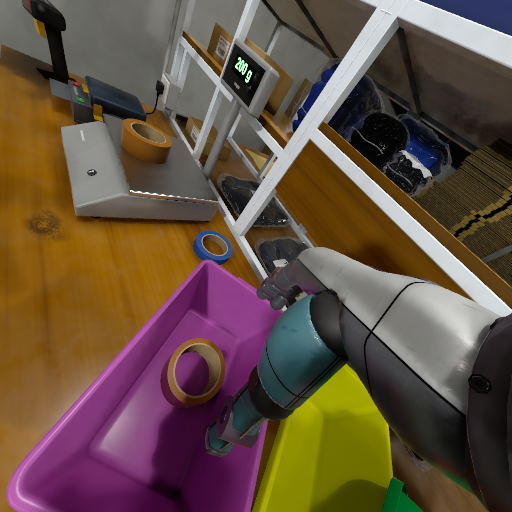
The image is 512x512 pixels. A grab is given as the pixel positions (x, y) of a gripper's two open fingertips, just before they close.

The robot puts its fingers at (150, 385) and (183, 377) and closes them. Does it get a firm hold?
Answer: Yes

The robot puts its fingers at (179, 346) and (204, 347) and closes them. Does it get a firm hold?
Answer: No

